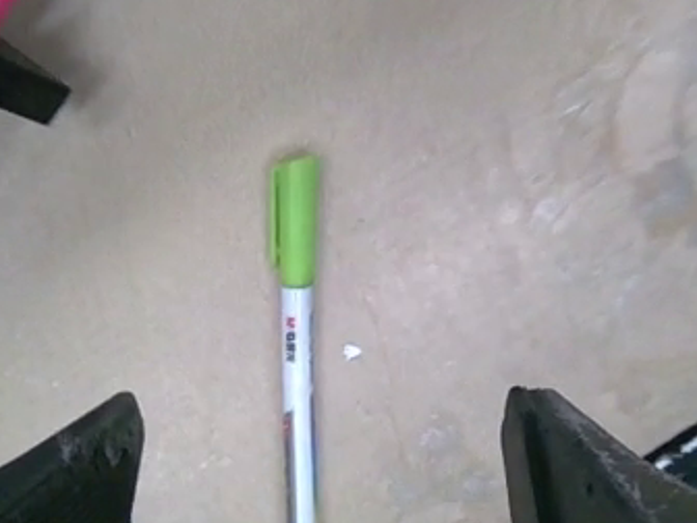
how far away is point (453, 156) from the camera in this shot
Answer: 29.5 cm
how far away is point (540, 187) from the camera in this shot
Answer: 30.3 cm
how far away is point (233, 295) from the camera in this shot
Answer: 29.4 cm
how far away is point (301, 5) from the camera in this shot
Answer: 27.7 cm
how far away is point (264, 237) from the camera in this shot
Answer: 29.1 cm
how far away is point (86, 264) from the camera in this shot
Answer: 28.4 cm
